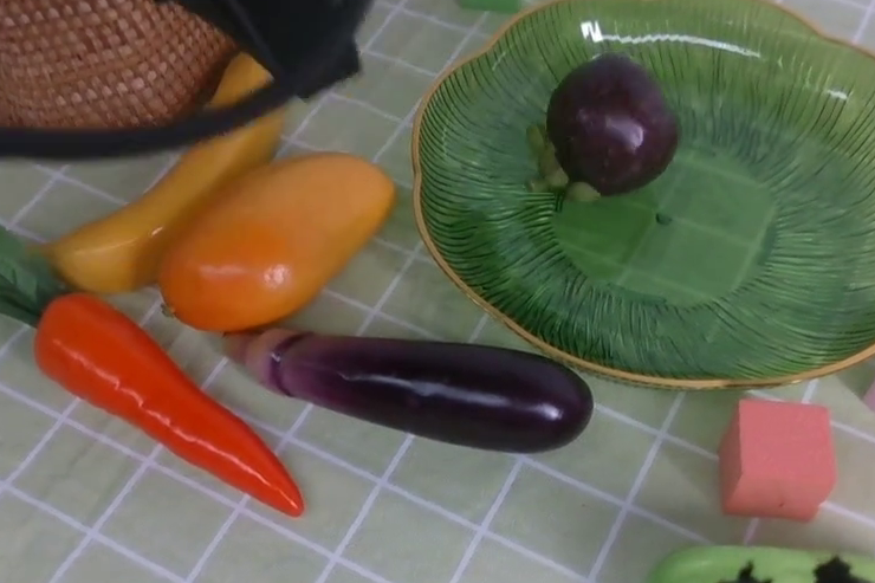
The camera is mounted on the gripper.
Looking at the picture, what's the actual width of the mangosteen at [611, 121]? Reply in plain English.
A grasp on the mangosteen at [611, 121] requires a jaw opening of about 5cm.
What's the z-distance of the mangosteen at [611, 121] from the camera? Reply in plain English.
The mangosteen at [611, 121] sits 48cm from the camera.
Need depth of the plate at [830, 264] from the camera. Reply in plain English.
The depth at the plate at [830, 264] is 51cm.
